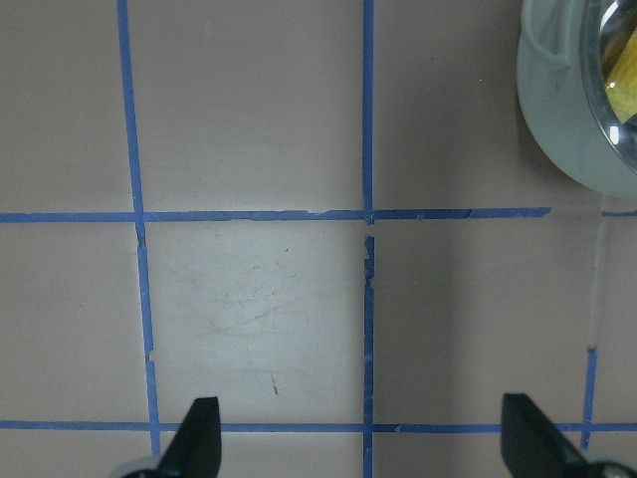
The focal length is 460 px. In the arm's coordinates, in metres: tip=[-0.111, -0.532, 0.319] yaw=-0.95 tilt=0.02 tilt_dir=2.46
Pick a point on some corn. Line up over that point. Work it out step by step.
Corn: pixel (622, 79)
Spot straight below the gripper: (341, 259)
Gap right in the picture ≈ 0.230 m
Gap up in the picture ≈ 0.158 m
Picture right, in the arm's axes = (cos(yaw), sin(yaw)) = (cos(-0.95), sin(-0.95)) = (0.582, -0.813)
Picture up, in the arm's axes = (-sin(yaw), cos(yaw)) = (0.813, 0.582)
Move = gap right × picture right + gap up × picture up = 0.230 × (0.582, -0.813) + 0.158 × (0.813, 0.582) = (0.262, -0.095) m
Target = tip + move = (-0.111, -0.532) + (0.262, -0.095) = (0.151, -0.627) m
Distance to move = √(0.262² + (-0.095)²) = 0.279 m
Lined up before the move (within 0.02 m)? 0.279 ≥ 0.02, so no
